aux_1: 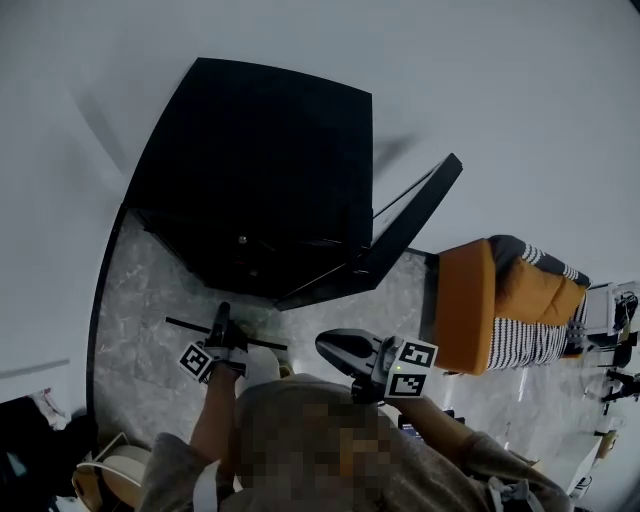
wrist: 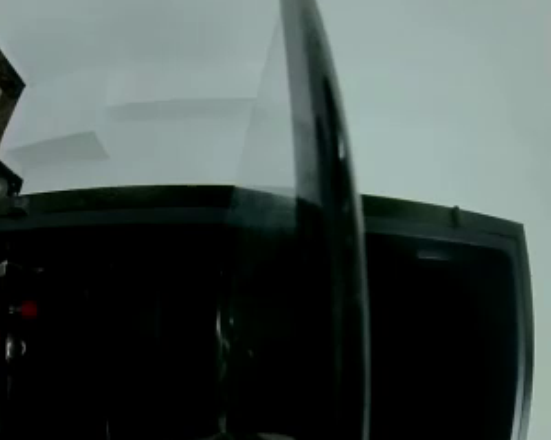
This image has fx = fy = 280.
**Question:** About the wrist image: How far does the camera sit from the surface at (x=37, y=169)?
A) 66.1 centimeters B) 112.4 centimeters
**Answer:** A

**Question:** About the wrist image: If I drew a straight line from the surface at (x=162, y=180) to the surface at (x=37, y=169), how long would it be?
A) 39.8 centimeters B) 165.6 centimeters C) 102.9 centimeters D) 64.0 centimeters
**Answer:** A

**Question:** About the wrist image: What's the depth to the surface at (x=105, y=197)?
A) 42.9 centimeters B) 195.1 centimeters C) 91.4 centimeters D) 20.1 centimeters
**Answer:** D

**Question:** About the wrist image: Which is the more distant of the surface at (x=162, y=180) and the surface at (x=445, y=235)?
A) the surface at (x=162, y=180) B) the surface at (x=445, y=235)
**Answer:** A

